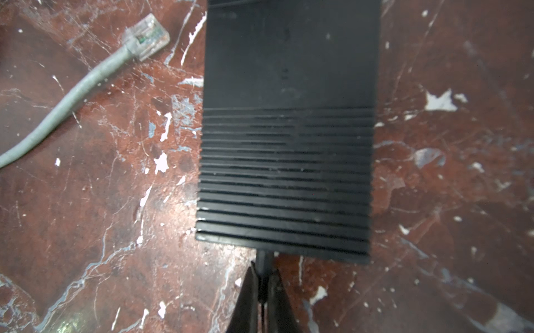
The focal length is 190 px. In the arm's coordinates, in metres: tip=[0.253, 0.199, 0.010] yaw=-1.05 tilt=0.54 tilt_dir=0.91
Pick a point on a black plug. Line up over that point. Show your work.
Black plug: pixel (264, 257)
Where the gripper would land: (260, 270)
Gap right in the picture ≈ 0.005 m
Gap up in the picture ≈ 0.012 m
Picture right, in the arm's axes = (cos(yaw), sin(yaw)) = (cos(-1.05), sin(-1.05)) = (0.498, -0.867)
Picture up, in the arm's axes = (-sin(yaw), cos(yaw)) = (0.867, 0.498)
Move = gap right * picture right + gap up * picture up = 0.005 * (0.498, -0.867) + 0.012 * (0.867, 0.498) = (0.013, 0.002) m
Target = tip + move = (0.253, 0.199) + (0.013, 0.002) = (0.266, 0.201) m
Length of the move = sqrt(0.013^2 + 0.002^2) = 0.013 m
Lined up to begin with (within 0.02 m)? 0.013 < 0.02, so yes
